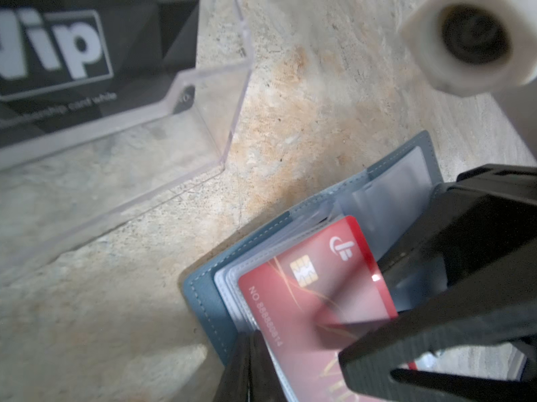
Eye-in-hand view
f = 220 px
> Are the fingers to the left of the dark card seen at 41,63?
Nope
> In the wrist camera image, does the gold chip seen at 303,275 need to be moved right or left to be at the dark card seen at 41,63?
left
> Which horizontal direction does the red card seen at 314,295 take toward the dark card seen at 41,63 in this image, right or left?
left
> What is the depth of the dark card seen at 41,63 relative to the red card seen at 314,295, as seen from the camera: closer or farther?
closer
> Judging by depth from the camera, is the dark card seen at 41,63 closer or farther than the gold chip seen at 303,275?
closer
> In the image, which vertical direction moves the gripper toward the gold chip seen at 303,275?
up
